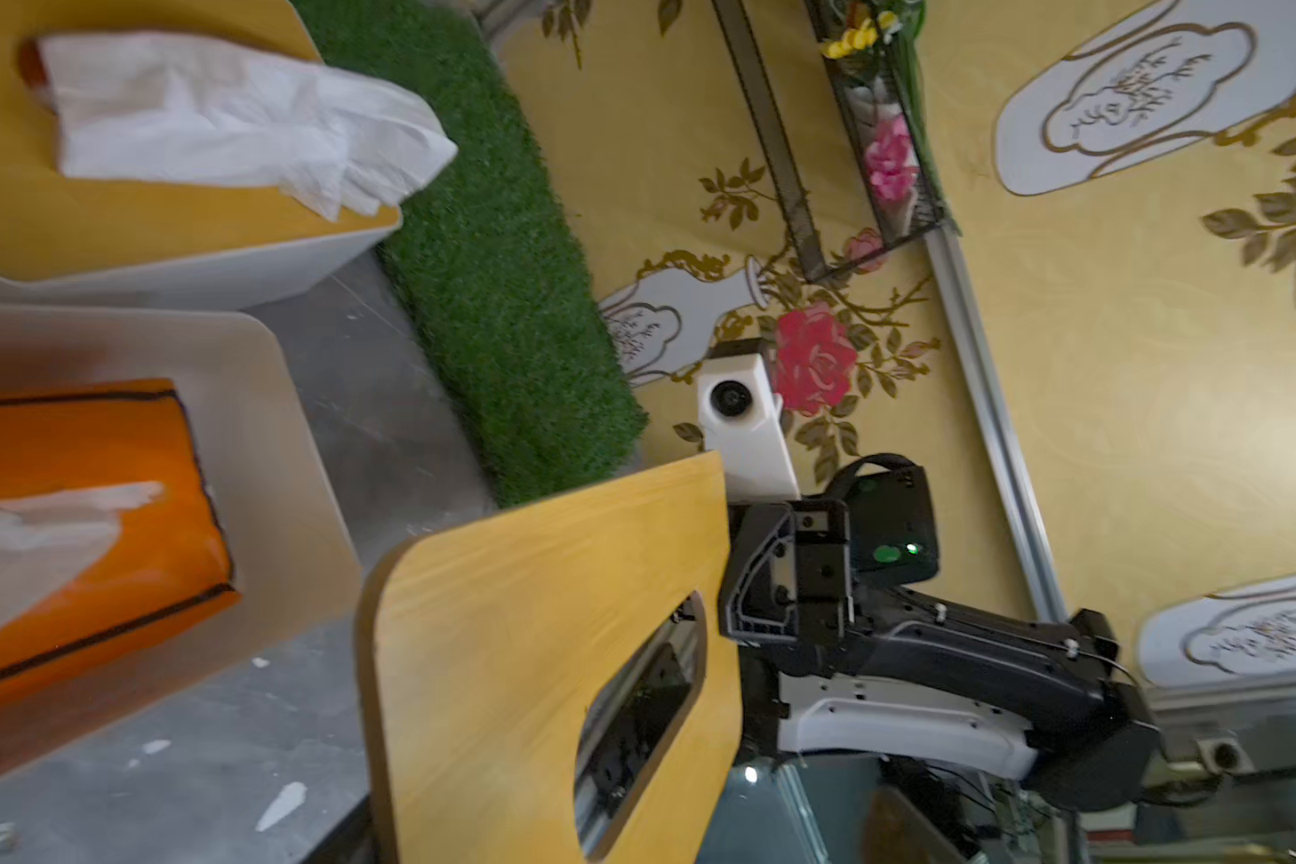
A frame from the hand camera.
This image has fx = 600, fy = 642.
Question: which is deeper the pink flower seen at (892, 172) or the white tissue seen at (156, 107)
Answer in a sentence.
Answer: Of the pink flower seen at (892, 172) and the white tissue seen at (156, 107), the more distant from the viewpoint is the pink flower.

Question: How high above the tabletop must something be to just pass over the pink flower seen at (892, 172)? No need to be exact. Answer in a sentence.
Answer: The top of the pink flower seen at (892, 172) is 37 cm above the tabletop.

